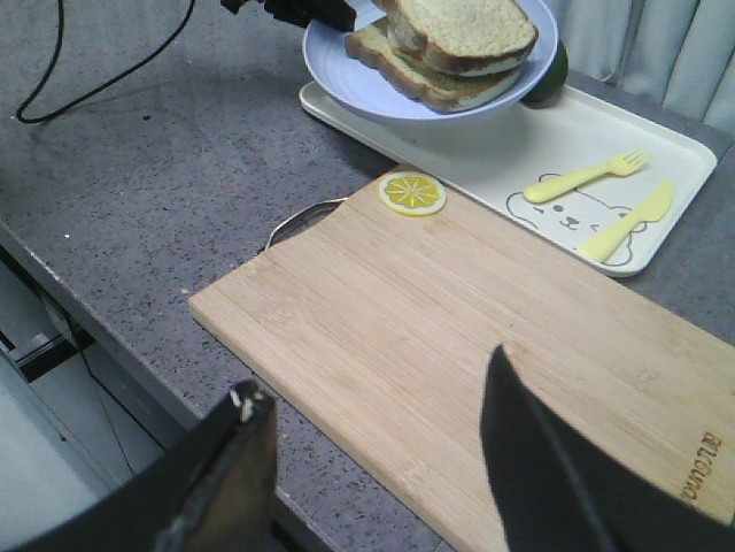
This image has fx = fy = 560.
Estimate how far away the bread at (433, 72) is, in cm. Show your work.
Actual size ≈ 15.2 cm
Edge pixels: (346, 39), (495, 96)
Apparent size = √((495 - 346)² + (96 - 39)²) = 160 px
Depth = focal length · actual size / apparent size = 560 · 15.2 / 160 = 53.2 cm
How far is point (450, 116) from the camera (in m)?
0.483
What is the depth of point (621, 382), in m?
0.365
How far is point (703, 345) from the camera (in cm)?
39.4
